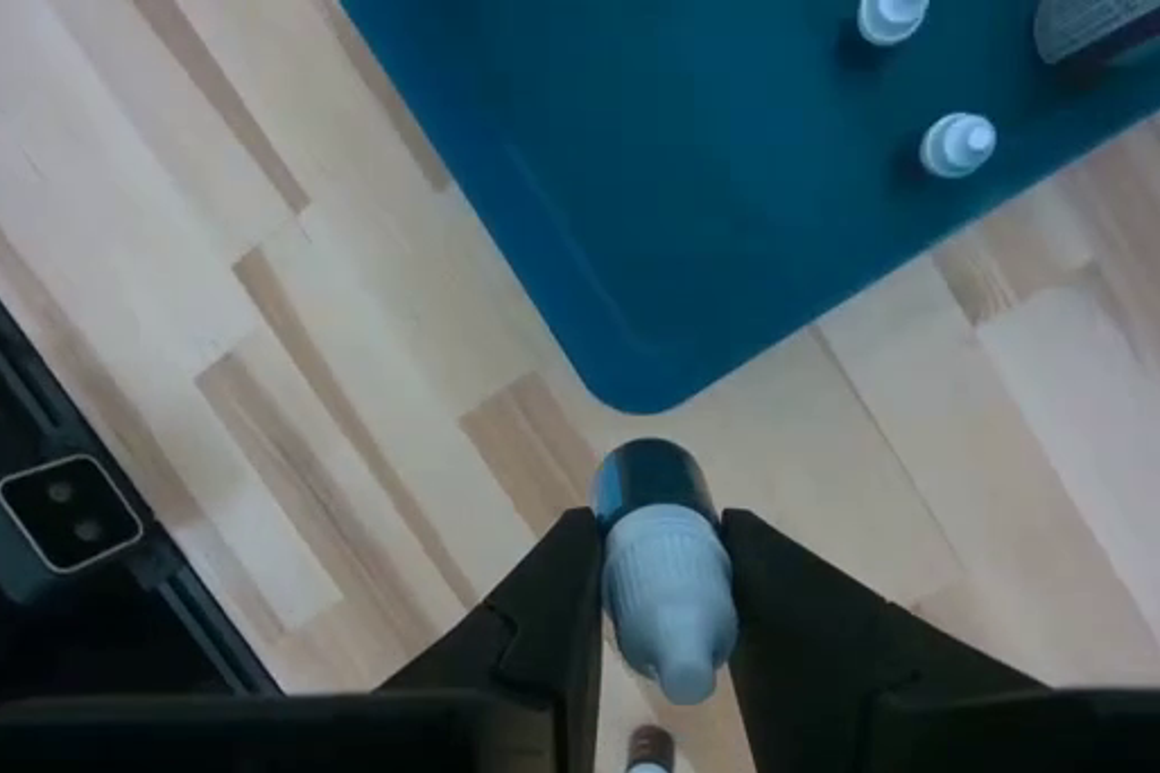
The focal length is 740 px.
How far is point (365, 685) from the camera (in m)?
0.324
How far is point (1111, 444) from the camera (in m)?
0.255
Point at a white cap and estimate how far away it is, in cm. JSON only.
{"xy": [959, 143], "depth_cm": 20.9}
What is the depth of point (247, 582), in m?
0.323
